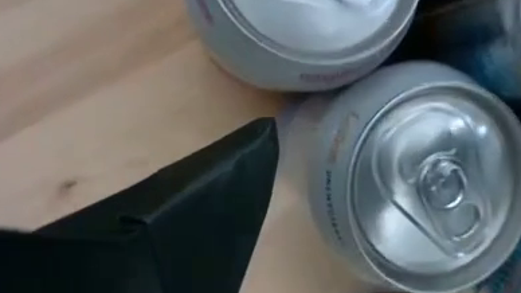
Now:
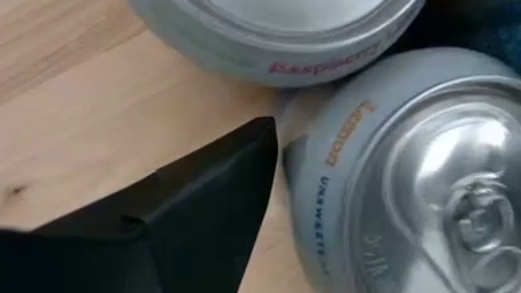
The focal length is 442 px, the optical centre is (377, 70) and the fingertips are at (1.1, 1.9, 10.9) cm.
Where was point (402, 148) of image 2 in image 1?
[384, 136]
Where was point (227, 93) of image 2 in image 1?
[242, 100]
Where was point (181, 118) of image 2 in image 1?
[203, 121]
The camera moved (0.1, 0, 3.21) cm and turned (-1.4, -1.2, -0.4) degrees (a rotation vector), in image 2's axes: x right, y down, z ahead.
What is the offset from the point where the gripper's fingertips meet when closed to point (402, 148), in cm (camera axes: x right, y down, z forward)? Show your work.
Same point in image 1: (384, 136)
Lens distortion: small
Without the rotation = (384, 136) rotated by (1.4, 1.2, 0.4) degrees = (393, 125)
Shift in y = 125 - 148 = -23 px
Pixels from centre = 125 - 70 = 55 px
Depth = (focal length × move down - pixels from centre × move ahead) / shift = (442 × 0 - 55 × 3.21) / (-23) = (0 - 176.55) / (-23) = -176.55 / (-23) = 7.7 cm
Right of the camera = (x - centre x) × depth / focal length = (402 - 377) × 7.7 / 442 = 0.4 cm
Down from the camera = (y - centre y) × depth / focal length = (148 - 70) × 7.7 / 442 = 1.4 cm
From the fingertips = (right, down, depth) - fingertips = (0.4, 1.4, 7.7) - (1.1, 1.9, 10.9) = (-0.7, -0.5, -3.2) cm
Would the fingertips close on that exact spot? maybe
